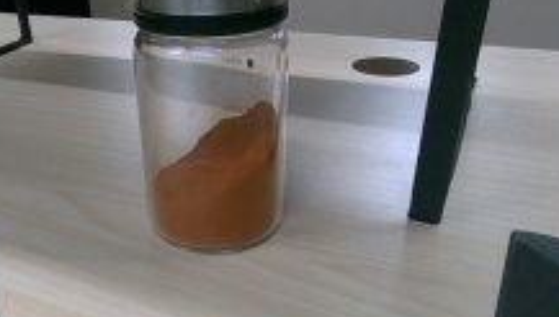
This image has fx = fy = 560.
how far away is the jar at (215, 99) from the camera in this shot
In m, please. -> Somewhere near 0.217 m.
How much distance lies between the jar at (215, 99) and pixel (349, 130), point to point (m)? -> roughly 0.182 m
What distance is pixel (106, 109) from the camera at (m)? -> That's 0.413 m.
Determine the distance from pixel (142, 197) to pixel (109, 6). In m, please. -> I'd say 1.760 m.
